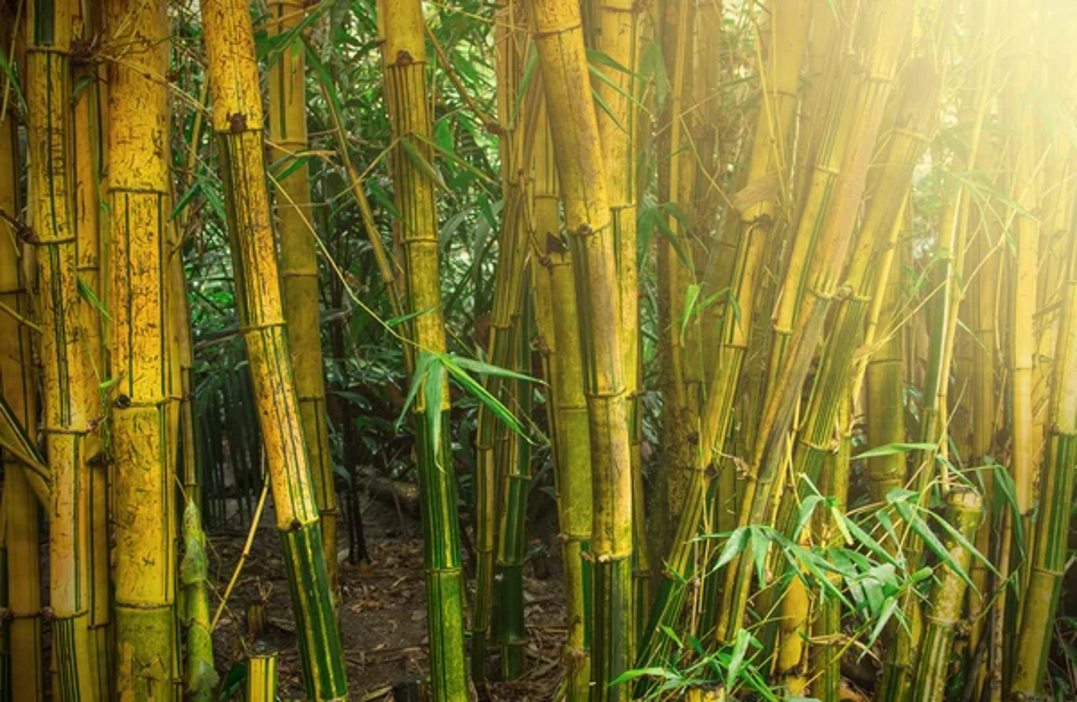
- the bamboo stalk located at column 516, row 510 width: 5.6 cm
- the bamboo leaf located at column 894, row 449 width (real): 1.9 cm
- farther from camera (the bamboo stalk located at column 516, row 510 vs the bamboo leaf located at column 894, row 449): the bamboo stalk
